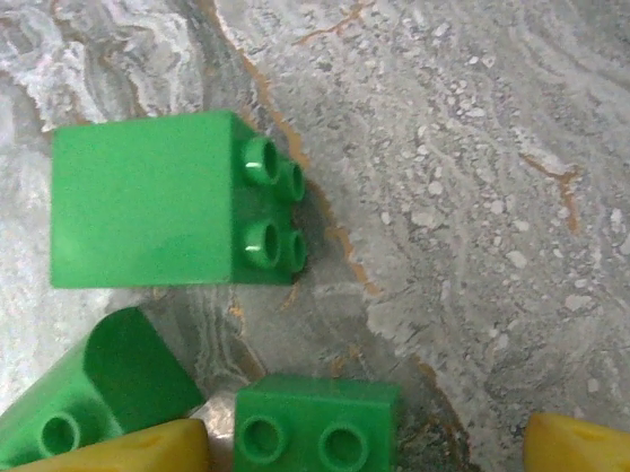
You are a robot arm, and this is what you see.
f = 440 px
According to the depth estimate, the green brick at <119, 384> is 91 mm from the camera.
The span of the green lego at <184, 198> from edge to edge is 31 mm.
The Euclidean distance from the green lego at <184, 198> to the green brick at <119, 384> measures 43 mm.
